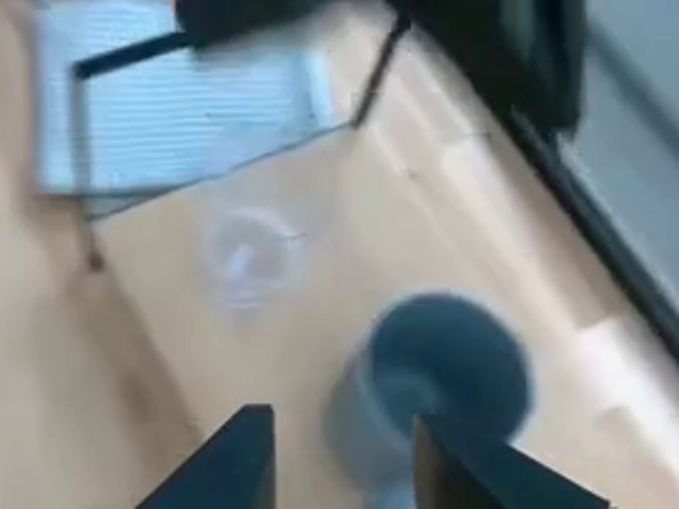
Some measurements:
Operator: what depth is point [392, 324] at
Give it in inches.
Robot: 16.2
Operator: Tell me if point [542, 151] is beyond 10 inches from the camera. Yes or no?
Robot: Yes
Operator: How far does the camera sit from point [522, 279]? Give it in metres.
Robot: 0.590
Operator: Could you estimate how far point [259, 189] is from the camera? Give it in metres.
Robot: 0.523
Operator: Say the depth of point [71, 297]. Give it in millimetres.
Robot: 505
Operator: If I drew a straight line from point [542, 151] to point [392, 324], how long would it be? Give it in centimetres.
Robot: 28.4
